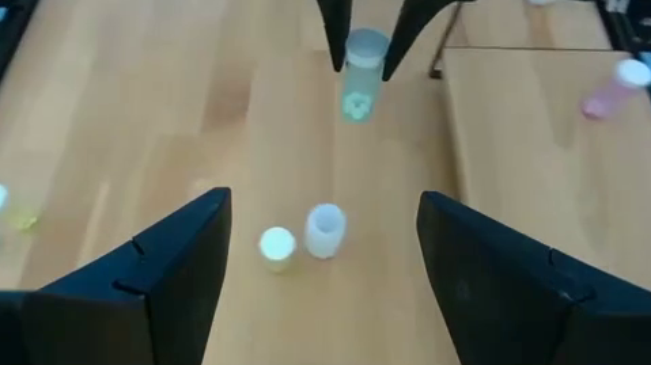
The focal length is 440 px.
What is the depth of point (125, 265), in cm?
6.6
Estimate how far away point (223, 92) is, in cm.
49.6
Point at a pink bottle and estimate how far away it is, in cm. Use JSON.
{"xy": [634, 76], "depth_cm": 37.1}
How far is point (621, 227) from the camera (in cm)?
37.1
